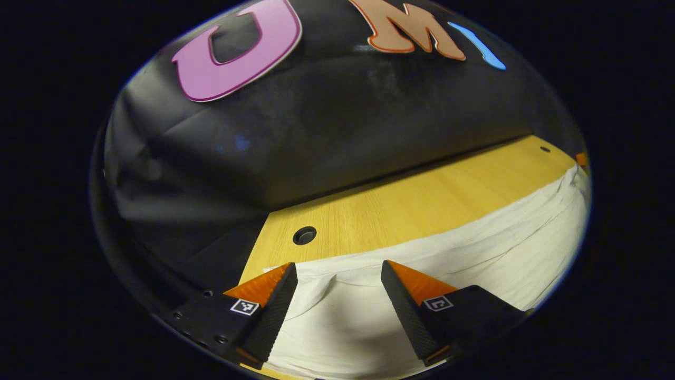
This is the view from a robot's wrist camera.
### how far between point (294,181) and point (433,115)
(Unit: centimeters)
Best guess: 39.4 cm.

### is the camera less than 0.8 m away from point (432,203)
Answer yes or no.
yes

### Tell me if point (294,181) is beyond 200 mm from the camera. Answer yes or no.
yes

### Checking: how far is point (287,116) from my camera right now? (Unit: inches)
Looks like 11.9 in.

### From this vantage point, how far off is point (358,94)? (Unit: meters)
About 0.272 m.

